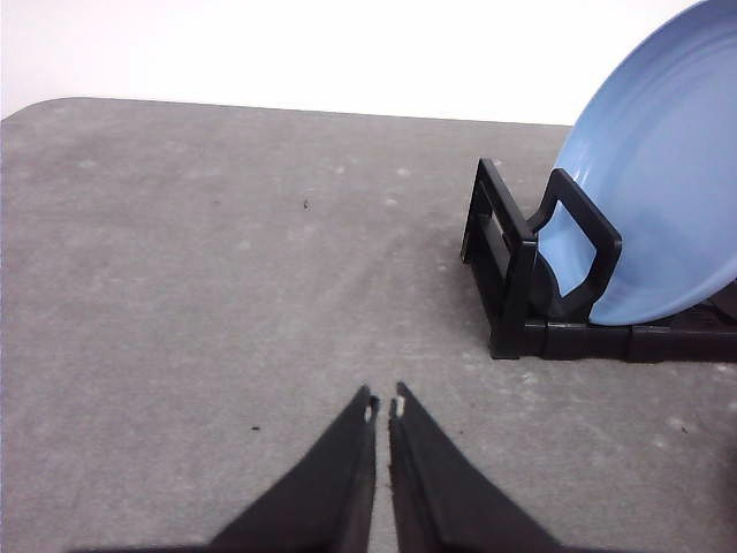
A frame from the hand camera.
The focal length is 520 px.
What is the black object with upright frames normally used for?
Holding dishes upright
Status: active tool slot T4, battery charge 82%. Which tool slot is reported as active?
Tool slot T4
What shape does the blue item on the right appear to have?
It appears to be round and fairly flat, like a disc.
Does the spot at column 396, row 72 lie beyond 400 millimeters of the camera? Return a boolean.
True
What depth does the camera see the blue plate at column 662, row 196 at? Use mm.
323 millimeters.
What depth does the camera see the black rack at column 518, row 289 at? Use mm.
288 millimeters.
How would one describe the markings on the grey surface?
The surface is mottled, with a few small dark specks and paler spots.
